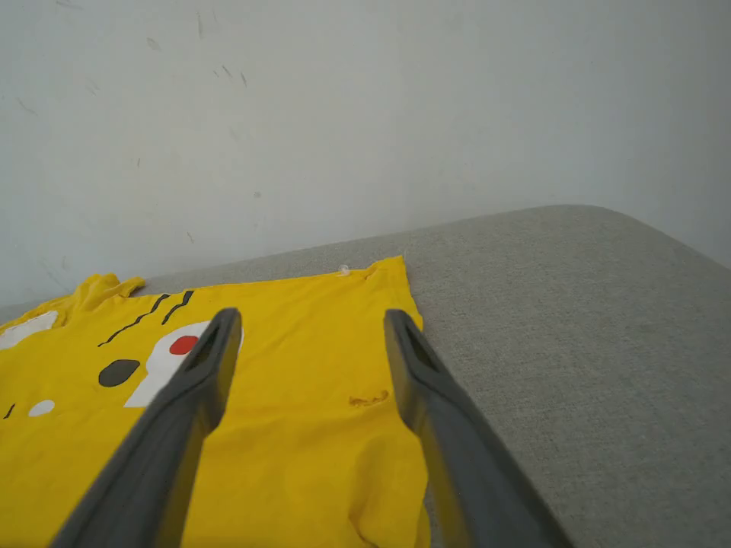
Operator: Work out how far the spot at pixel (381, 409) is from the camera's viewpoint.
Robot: 22 centimetres
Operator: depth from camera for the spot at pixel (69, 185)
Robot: 51 centimetres
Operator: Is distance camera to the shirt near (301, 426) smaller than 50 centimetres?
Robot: yep
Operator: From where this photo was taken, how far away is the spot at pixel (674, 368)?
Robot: 24 centimetres
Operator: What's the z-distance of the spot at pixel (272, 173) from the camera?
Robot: 54 centimetres
